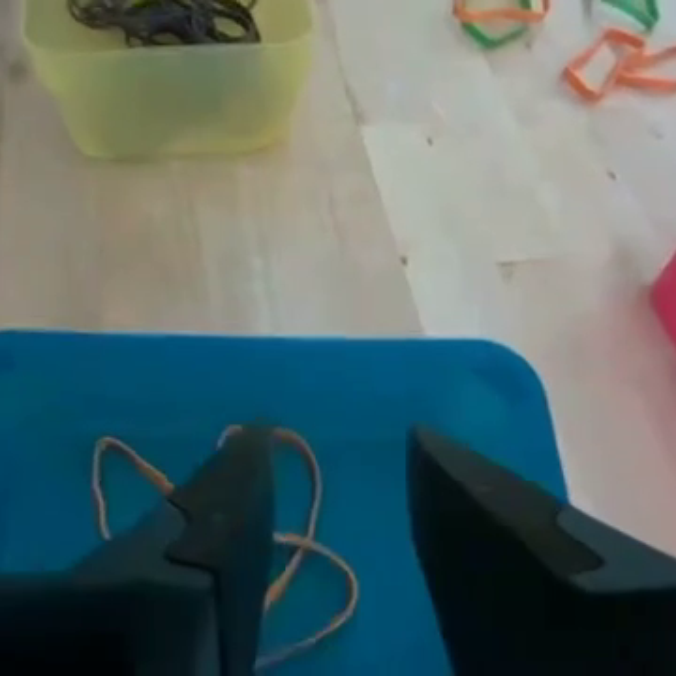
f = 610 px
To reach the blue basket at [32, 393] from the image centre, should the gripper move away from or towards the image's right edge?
away from
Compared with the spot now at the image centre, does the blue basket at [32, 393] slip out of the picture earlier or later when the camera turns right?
earlier
